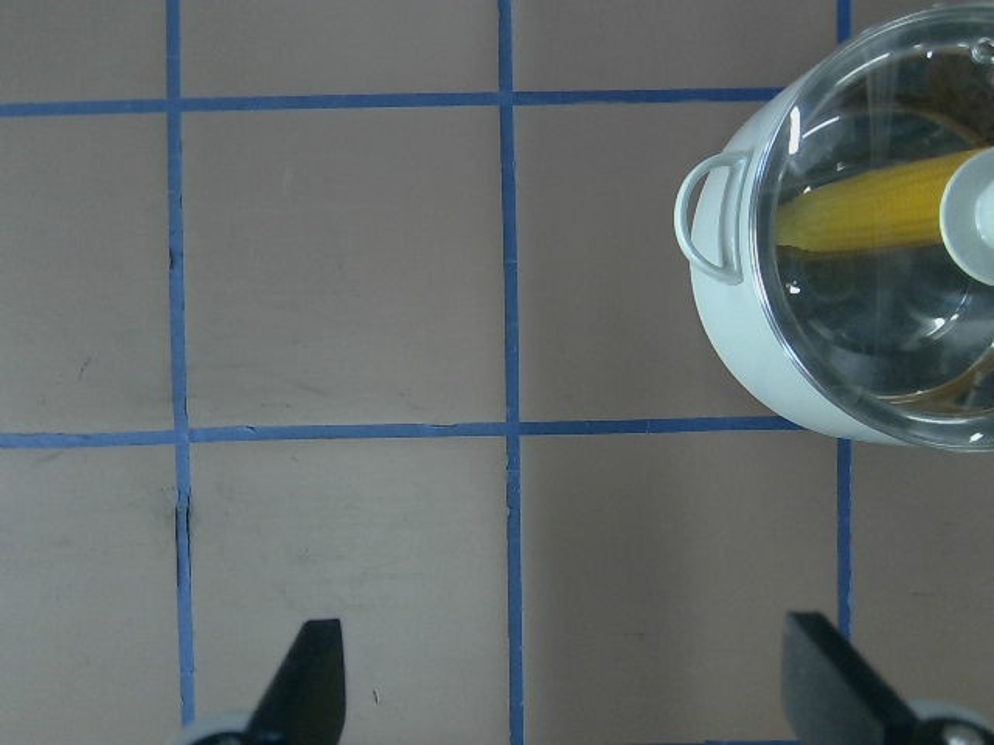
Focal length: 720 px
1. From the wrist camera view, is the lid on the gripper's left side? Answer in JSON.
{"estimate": false}
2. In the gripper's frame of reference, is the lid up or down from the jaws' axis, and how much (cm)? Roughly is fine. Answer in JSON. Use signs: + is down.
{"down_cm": -13}
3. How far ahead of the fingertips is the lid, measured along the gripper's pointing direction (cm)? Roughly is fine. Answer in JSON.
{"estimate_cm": 28}
